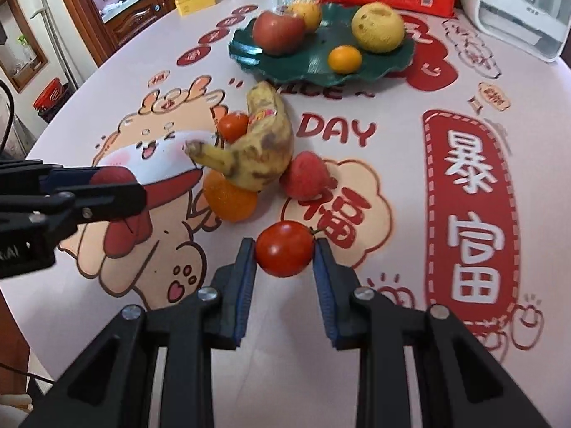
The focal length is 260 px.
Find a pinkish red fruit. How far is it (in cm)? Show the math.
Pixel: (306, 176)
Endpoints: (286, 194), (323, 161)
Apparent span = √((323 - 286)² + (194 - 161)²) = 50 px
True span ≈ 3.3 cm
Depth = focal length · true span / apparent span = 260 · 3.3 / 50 = 17.2 cm
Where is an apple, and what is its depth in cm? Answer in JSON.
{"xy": [278, 32], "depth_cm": 26.1}
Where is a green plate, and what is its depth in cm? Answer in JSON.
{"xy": [317, 67], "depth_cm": 27.1}
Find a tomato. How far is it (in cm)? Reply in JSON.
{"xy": [285, 247], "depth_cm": 10.2}
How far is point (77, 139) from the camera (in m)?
0.286
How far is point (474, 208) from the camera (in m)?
0.162
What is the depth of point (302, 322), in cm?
14.0
